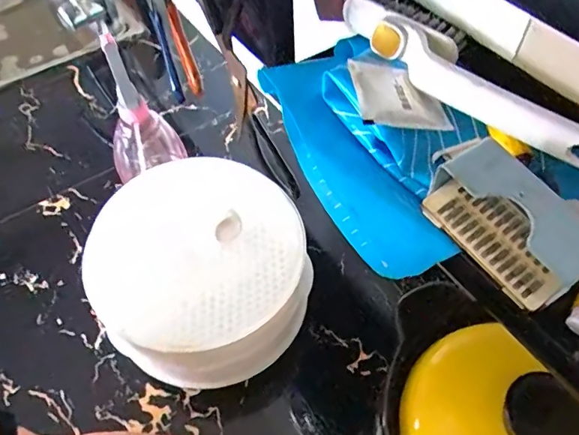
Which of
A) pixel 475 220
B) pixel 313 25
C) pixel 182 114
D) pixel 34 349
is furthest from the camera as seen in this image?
pixel 182 114

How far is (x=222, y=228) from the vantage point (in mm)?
426

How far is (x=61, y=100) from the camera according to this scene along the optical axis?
77.3 cm

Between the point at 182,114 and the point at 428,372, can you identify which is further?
the point at 182,114

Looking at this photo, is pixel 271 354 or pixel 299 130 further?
pixel 271 354

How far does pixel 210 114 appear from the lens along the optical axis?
0.755 m

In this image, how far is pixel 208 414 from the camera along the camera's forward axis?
0.493 meters

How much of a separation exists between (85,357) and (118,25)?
1.928 ft

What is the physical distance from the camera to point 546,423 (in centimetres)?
33.4

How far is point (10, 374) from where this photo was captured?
51.8 cm

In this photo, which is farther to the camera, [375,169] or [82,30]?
[82,30]

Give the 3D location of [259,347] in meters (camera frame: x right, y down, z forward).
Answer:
(-0.028, 0.121, 0.454)

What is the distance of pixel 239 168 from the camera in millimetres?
485

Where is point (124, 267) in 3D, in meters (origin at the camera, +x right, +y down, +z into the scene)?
(-0.143, 0.043, 0.424)

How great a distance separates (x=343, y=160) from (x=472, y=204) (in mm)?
91

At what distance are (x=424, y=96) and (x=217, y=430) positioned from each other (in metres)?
0.368

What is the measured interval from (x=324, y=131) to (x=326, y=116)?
0.014 metres

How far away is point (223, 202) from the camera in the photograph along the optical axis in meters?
0.436

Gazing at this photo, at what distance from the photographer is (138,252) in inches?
16.57

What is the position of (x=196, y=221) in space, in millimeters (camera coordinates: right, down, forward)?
(-79, 4, 415)

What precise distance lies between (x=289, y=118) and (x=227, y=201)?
0.125 meters

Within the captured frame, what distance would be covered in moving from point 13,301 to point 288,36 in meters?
0.443

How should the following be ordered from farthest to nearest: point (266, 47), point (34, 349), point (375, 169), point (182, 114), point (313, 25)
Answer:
point (182, 114) → point (34, 349) → point (313, 25) → point (266, 47) → point (375, 169)
